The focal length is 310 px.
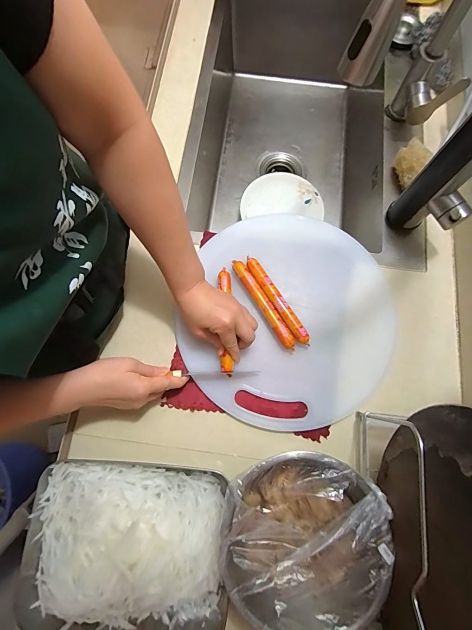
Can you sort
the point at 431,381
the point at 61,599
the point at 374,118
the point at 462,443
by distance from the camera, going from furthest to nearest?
the point at 374,118, the point at 431,381, the point at 61,599, the point at 462,443

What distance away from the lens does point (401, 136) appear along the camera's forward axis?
591 mm

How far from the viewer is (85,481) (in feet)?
1.343

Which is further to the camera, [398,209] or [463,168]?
[398,209]

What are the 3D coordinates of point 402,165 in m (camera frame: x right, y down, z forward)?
(0.289, -0.260, 0.540)

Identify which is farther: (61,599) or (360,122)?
(360,122)

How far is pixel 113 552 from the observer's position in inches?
14.38

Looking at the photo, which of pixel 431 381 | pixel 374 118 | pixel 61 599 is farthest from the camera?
pixel 374 118

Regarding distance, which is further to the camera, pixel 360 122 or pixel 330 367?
pixel 360 122

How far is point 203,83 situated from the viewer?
61.8 cm

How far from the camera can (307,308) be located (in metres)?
0.506

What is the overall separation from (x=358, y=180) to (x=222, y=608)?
0.900m

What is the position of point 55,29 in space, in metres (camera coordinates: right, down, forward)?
(-0.120, -0.190, 0.206)

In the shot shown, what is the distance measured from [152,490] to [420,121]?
74.4 centimetres

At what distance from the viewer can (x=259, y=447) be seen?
1.497ft

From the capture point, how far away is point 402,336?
0.499 m

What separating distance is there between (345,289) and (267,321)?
0.472 feet

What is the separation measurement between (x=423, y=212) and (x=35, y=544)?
723 millimetres

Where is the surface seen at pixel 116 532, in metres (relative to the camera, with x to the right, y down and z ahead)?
(-0.146, 0.266, 0.380)

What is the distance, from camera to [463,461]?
0.868ft

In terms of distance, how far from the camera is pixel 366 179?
793mm

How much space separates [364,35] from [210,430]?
21.69 inches

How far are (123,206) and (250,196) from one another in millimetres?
475
